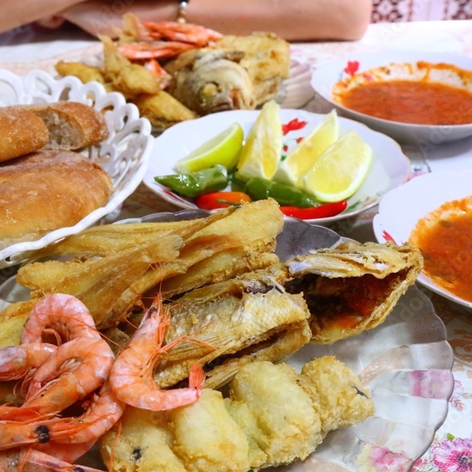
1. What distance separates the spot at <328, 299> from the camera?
50.0 cm
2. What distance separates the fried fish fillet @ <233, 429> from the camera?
41.4 cm
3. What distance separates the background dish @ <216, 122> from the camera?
72.3 cm
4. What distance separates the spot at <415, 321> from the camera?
49.4 cm
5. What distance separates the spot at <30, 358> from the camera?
44.3 cm
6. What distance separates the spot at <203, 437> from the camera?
40.5 cm
